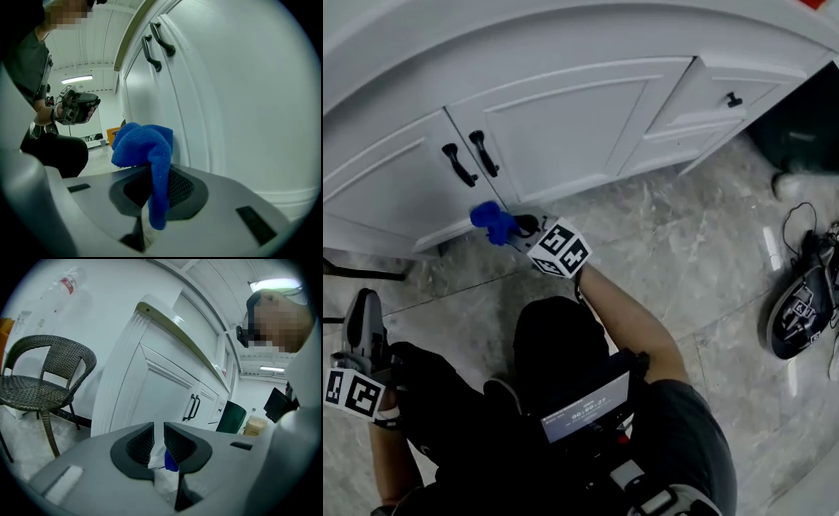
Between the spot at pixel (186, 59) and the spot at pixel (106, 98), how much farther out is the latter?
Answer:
326.3 centimetres
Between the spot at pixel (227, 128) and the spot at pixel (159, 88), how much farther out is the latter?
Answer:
7.0 centimetres
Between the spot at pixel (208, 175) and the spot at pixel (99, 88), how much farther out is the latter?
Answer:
298.4 centimetres
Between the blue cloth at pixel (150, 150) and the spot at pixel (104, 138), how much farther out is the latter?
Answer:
302.7 centimetres
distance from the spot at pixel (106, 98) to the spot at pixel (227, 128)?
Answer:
468.2 centimetres
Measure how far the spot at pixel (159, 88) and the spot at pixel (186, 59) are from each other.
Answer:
6.8 centimetres
